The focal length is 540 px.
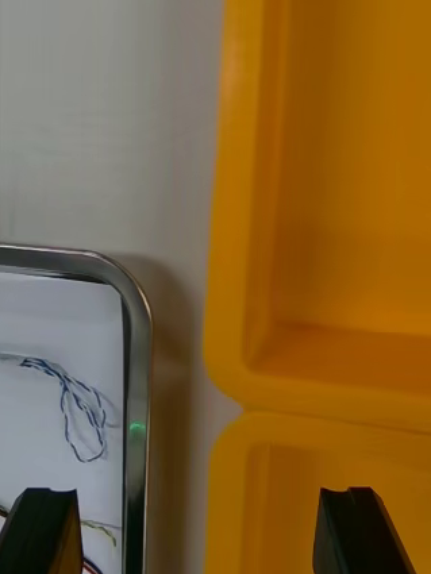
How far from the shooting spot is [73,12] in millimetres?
275

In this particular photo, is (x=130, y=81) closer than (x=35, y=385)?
Yes

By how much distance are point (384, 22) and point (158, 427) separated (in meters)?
0.247

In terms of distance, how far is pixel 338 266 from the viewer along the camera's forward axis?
27.5 centimetres

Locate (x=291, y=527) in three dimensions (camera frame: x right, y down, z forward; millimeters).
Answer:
(43, 135, 313)

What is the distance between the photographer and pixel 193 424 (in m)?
0.313

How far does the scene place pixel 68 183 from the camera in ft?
0.973

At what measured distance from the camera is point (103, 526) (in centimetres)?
33.9

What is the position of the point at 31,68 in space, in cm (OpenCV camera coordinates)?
(-10.3, -12.3, 28.6)

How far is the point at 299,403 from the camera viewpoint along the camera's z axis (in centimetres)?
22.7

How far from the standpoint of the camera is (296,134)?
26.4 centimetres

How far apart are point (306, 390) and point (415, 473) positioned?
4.31 inches

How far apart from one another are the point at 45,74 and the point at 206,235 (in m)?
0.127

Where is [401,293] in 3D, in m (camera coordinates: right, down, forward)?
(0.093, 0.003, 0.271)

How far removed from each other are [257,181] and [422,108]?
0.309ft

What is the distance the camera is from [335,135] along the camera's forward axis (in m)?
0.261

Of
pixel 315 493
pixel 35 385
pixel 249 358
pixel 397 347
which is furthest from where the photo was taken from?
pixel 35 385

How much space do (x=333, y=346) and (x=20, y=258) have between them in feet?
0.541

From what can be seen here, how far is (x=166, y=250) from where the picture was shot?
0.962ft

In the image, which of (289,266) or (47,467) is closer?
(289,266)

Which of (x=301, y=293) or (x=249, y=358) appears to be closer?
(x=249, y=358)

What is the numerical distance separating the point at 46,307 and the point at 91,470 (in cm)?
10.4

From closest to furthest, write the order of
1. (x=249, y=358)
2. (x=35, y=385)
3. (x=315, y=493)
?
(x=249, y=358), (x=315, y=493), (x=35, y=385)
